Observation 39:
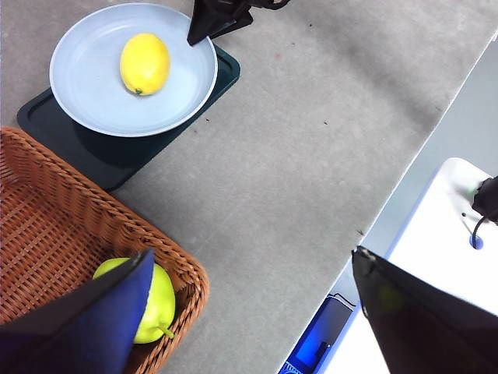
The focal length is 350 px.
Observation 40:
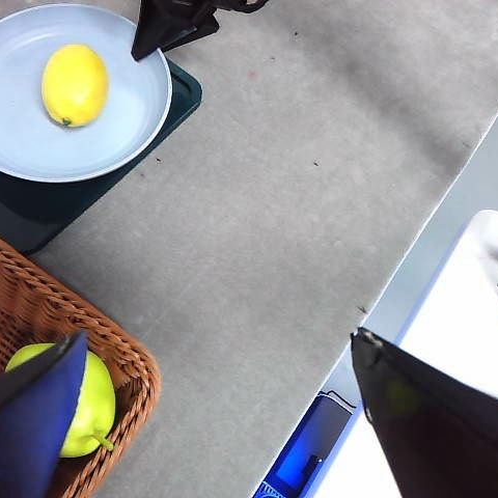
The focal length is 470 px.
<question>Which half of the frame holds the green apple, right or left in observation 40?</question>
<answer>left</answer>
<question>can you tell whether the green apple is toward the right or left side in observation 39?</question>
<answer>left</answer>
